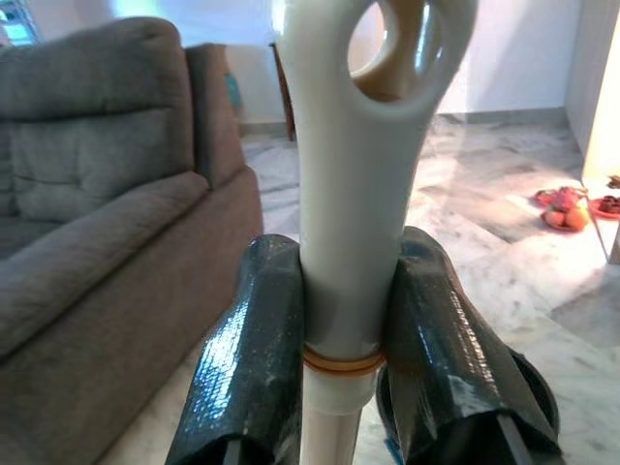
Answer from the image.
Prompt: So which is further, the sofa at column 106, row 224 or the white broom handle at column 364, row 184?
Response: The sofa

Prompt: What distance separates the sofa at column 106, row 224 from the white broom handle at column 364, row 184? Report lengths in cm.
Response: Approx. 92.8 cm

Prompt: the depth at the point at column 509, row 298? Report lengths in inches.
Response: Approx. 47.9 in

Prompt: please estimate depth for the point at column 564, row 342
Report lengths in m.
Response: Approx. 1.043 m

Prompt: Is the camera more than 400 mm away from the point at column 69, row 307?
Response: Yes

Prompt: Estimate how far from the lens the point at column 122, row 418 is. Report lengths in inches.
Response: Approx. 35.7 in

